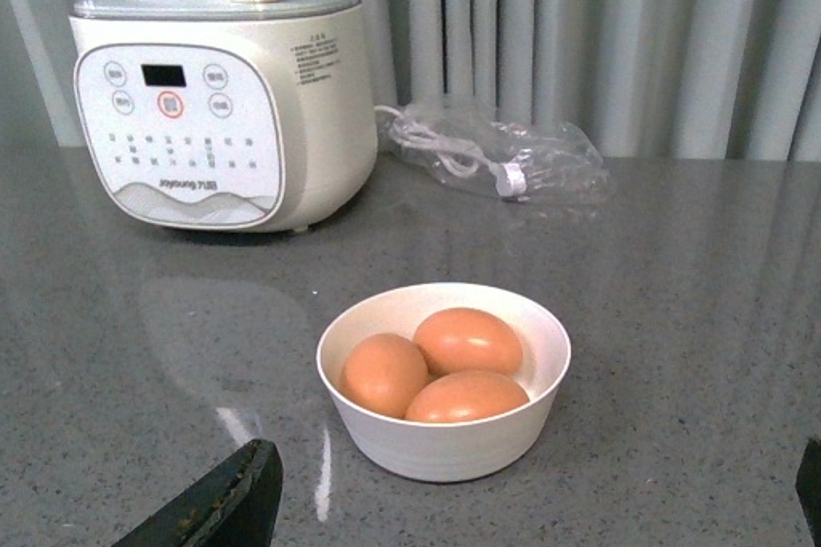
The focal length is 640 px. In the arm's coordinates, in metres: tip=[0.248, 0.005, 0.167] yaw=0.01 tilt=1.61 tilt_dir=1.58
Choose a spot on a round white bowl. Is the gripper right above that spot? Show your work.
Round white bowl: at (472, 449)
Where the gripper would land: below the image
Offset right in the image ≈ -0.012 m
Offset up in the image ≈ 0.135 m
Image right, in the arm's axes = (cos(yaw), sin(yaw)) = (cos(0.01), sin(0.01)) = (1.000, 0.010)
Image up, in the arm's axes = (-sin(yaw), cos(yaw)) = (-0.010, 1.000)
Move = offset right × image right + offset up × image up = -0.012 × (1.000, 0.010) + 0.135 × (-0.010, 1.000) = (-0.013, 0.135) m
Target = tip + move = (0.248, 0.005) + (-0.013, 0.135) = (0.235, 0.140) m
Distance to move = √((-0.013)² + 0.135²) = 0.136 m
Lined up (within 0.02 m)? 0.136 ≥ 0.02, so no
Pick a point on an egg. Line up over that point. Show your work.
Egg: at (384, 374)
Where the gripper would land: below the image
Offset right in the image ≈ -0.052 m
Offset up in the image ≈ 0.170 m
Image right, in the arm's axes = (cos(yaw), sin(yaw)) = (cos(0.01), sin(0.01)) = (1.000, 0.010)
Image up, in the arm's axes = (-sin(yaw), cos(yaw)) = (-0.010, 1.000)
Move = offset right × image right + offset up × image up = -0.052 × (1.000, 0.010) + 0.170 × (-0.010, 1.000) = (-0.054, 0.169) m
Target = tip + move = (0.248, 0.005) + (-0.054, 0.169) = (0.194, 0.174) m
Distance to move = √((-0.054)² + 0.169²) = 0.177 m
Already lined up (within 0.02 m)? 0.177 ≥ 0.02, so no
